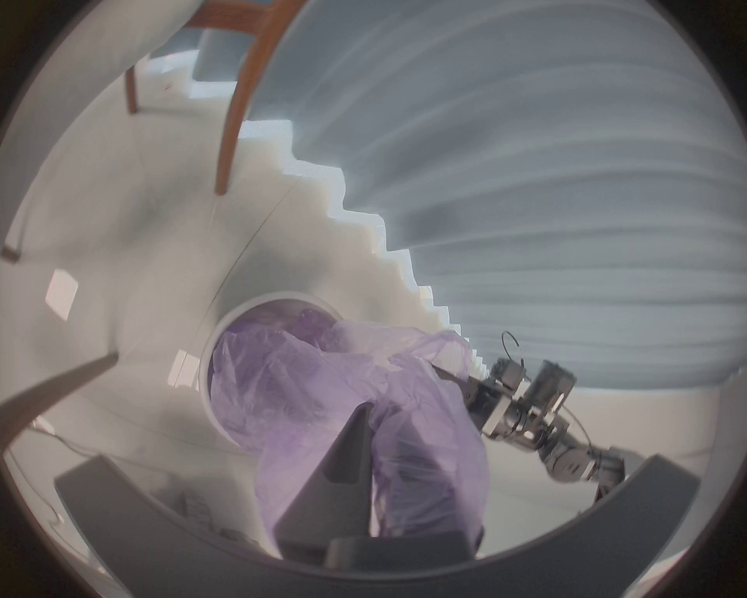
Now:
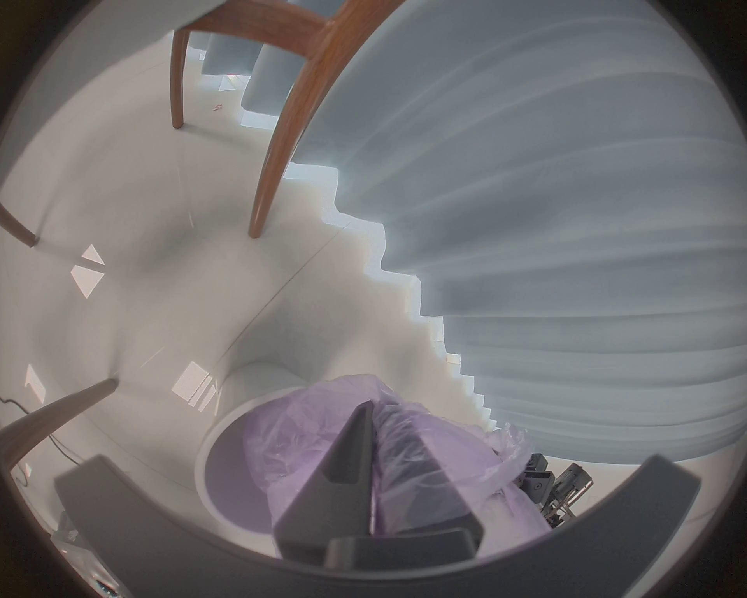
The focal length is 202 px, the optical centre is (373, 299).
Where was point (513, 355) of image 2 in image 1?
[477, 277]
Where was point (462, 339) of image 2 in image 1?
[430, 270]
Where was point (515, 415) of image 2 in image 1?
[492, 342]
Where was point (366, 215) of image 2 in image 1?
[322, 160]
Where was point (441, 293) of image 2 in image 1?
[403, 227]
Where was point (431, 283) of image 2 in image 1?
[393, 219]
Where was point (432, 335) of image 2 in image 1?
[401, 270]
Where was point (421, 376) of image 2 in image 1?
[396, 308]
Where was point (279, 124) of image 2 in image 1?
[237, 87]
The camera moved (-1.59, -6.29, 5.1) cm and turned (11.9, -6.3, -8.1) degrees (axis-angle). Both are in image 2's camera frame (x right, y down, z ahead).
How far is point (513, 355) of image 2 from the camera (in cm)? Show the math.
Match in image 1: (477, 277)
Lens distortion: too large to triangulate
Depth by eye ≈ 54.3 cm
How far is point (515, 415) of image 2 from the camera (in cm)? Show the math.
Match in image 1: (492, 342)
Lens distortion: too large to triangulate
Depth by eye ≈ 86.4 cm
